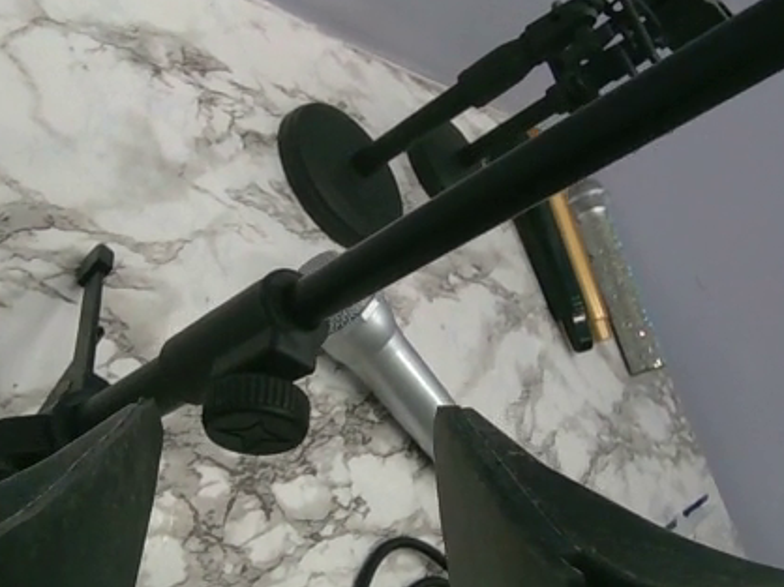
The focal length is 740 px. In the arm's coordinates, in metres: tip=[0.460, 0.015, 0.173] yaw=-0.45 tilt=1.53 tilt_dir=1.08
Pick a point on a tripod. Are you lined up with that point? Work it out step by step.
Tripod: at (14, 445)
Where the gripper would land if lowered vertically: (301, 426)
Offset right in the image ≈ -0.026 m
Offset up in the image ≈ 0.019 m (measured parallel to the ground, though from here the point appears below the landing spot)
Image right, in the arm's axes = (cos(yaw), sin(yaw)) = (cos(-0.45), sin(-0.45)) = (0.900, -0.435)
Image up, in the arm's axes = (-sin(yaw), cos(yaw)) = (0.435, 0.900)
Move = offset right · image right + offset up · image up = -0.026 · (0.900, -0.435) + 0.019 · (0.435, 0.900) = (-0.015, 0.028) m
Goal = tip + move = (0.460, 0.015) + (-0.015, 0.028) = (0.445, 0.043) m
Distance to move = √((-0.015)² + 0.028²) = 0.032 m
Lined up (within 0.02 m)? 0.032 ≥ 0.02, so no
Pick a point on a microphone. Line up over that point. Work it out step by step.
Microphone: at (368, 342)
Where the gripper would land if lowered vertically: (301, 426)
Offset right in the image ≈ 0.151 m
Offset up in the image ≈ 0.157 m
Image right, in the arm's axes = (cos(yaw), sin(yaw)) = (cos(-0.45), sin(-0.45)) = (0.900, -0.435)
Image up, in the arm's axes = (-sin(yaw), cos(yaw)) = (0.435, 0.900)
Move = offset right · image right + offset up · image up = 0.151 · (0.900, -0.435) + 0.157 · (0.435, 0.900) = (0.204, 0.076) m
Goal = tip + move = (0.460, 0.015) + (0.204, 0.076) = (0.664, 0.091) m
Distance to move = √(0.204² + 0.076²) = 0.218 m
Lined up already (within 0.02 m)? 0.218 ≥ 0.02, so no
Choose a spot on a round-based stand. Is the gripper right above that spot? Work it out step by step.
Round-based stand: at (351, 203)
Where the gripper would land if lowered vertically: (301, 426)
Offset right in the image ≈ 0.155 m
Offset up in the image ≈ 0.277 m
Image right, in the arm's axes = (cos(yaw), sin(yaw)) = (cos(-0.45), sin(-0.45)) = (0.900, -0.435)
Image up, in the arm's axes = (-sin(yaw), cos(yaw)) = (0.435, 0.900)
Move = offset right · image right + offset up · image up = 0.155 · (0.900, -0.435) + 0.277 · (0.435, 0.900) = (0.260, 0.182) m
Goal = tip + move = (0.460, 0.015) + (0.260, 0.182) = (0.720, 0.197) m
Distance to move = √(0.260² + 0.182²) = 0.317 m
Lined up (within 0.02 m)? 0.317 ≥ 0.02, so no
